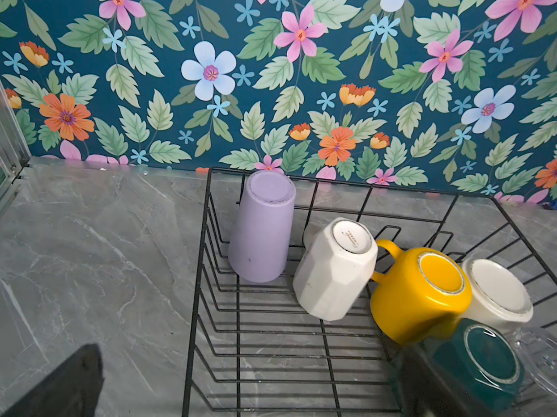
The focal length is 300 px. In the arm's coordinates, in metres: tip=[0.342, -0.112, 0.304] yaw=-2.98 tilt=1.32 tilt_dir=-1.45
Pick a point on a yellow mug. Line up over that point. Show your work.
Yellow mug: at (424, 292)
Going straight down, the gripper lands: below the picture
Gap right in the picture ~ 0.219 m
Gap up in the picture ~ 0.136 m
Picture right, in the arm's axes = (cos(yaw), sin(yaw)) = (cos(-2.98), sin(-2.98)) = (-0.987, -0.161)
Picture up, in the arm's axes = (-sin(yaw), cos(yaw)) = (0.161, -0.987)
Move = gap right * picture right + gap up * picture up = 0.219 * (-0.987, -0.161) + 0.136 * (0.161, -0.987) = (-0.194, -0.169) m
Goal = tip + move = (0.342, -0.112) + (-0.194, -0.169) = (0.148, -0.281) m
Distance to move = sqrt((-0.194)**2 + (-0.169)**2) = 0.257 m
Already lined up (within 0.02 m)? 0.257 >= 0.02, so no
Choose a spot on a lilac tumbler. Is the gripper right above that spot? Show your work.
Lilac tumbler: at (263, 227)
Going straight down, the gripper lands: below the picture
Gap right in the picture ~ 0.044 m
Gap up in the picture ~ 0.204 m
Picture right, in the arm's axes = (cos(yaw), sin(yaw)) = (cos(-2.98), sin(-2.98)) = (-0.987, -0.161)
Picture up, in the arm's axes = (-sin(yaw), cos(yaw)) = (0.161, -0.987)
Move = gap right * picture right + gap up * picture up = 0.044 * (-0.987, -0.161) + 0.204 * (0.161, -0.987) = (-0.011, -0.208) m
Goal = tip + move = (0.342, -0.112) + (-0.011, -0.208) = (0.331, -0.320) m
Distance to move = sqrt((-0.011)**2 + (-0.208)**2) = 0.208 m
Lined up (within 0.02 m)? 0.208 >= 0.02, so no
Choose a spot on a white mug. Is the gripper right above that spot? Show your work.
White mug: at (338, 263)
Going straight down, the gripper lands: below the picture
Gap right in the picture ~ 0.124 m
Gap up in the picture ~ 0.160 m
Picture right, in the arm's axes = (cos(yaw), sin(yaw)) = (cos(-2.98), sin(-2.98)) = (-0.987, -0.161)
Picture up, in the arm's axes = (-sin(yaw), cos(yaw)) = (0.161, -0.987)
Move = gap right * picture right + gap up * picture up = 0.124 * (-0.987, -0.161) + 0.160 * (0.161, -0.987) = (-0.097, -0.178) m
Goal = tip + move = (0.342, -0.112) + (-0.097, -0.178) = (0.245, -0.290) m
Distance to move = sqrt((-0.097)**2 + (-0.178)**2) = 0.203 m
Lined up (within 0.02 m)? 0.203 >= 0.02, so no
